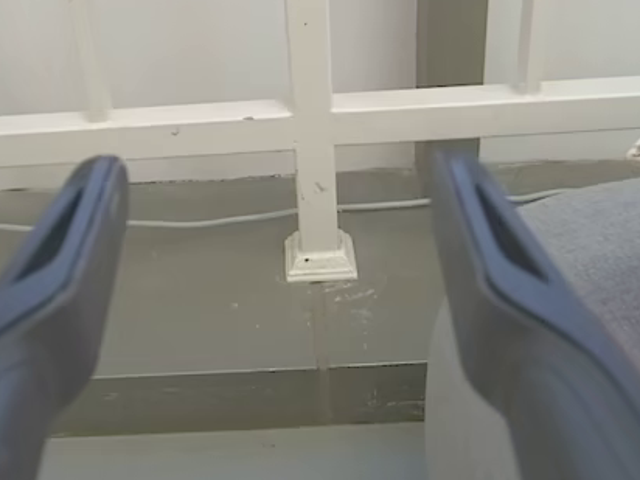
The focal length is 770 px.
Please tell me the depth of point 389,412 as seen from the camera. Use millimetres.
Close to 736 mm.
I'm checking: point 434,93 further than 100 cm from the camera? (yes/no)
no
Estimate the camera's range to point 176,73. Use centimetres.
Point 176,73 sits about 96.3 cm away.
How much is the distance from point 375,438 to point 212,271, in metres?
Straight line: 0.237 m.
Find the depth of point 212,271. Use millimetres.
825 mm, roughly.
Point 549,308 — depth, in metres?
Maybe 0.087 m.
